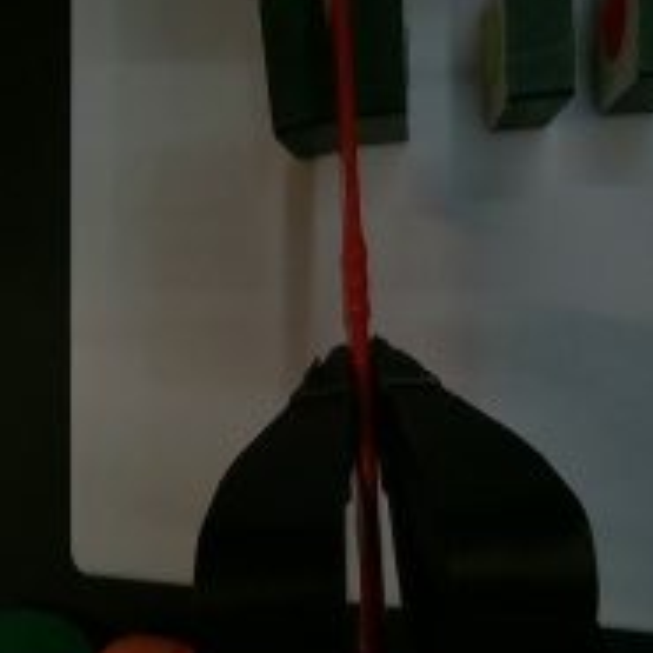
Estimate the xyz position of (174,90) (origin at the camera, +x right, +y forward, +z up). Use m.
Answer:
(-0.061, 0.220, 0.071)

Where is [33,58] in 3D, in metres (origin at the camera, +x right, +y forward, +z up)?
(-0.123, 0.230, 0.084)

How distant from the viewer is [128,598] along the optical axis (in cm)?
23.1

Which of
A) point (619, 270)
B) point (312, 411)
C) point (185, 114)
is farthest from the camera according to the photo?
point (185, 114)

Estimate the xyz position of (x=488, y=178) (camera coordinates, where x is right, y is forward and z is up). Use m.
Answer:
(0.060, 0.202, 0.041)

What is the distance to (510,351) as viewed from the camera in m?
0.203

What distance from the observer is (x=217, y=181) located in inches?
8.62

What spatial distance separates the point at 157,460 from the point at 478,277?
0.139m

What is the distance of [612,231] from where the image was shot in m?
0.196

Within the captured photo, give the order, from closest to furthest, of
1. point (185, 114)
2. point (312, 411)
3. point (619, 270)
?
1. point (312, 411)
2. point (619, 270)
3. point (185, 114)

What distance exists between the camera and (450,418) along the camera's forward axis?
0.097m

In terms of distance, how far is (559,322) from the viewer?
0.200 meters

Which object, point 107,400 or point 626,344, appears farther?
point 107,400

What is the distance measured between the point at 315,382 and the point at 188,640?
0.151 meters

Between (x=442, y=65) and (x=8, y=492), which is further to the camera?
(x=8, y=492)

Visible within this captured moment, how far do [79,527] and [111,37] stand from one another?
0.502 ft

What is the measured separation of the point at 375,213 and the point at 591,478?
108mm

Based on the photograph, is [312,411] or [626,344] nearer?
[312,411]

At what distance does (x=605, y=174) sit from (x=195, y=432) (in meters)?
0.172

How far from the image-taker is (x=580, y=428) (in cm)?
20.0

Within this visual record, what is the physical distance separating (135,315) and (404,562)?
0.500 ft

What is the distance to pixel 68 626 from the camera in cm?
23.0

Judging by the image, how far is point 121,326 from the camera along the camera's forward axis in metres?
0.228
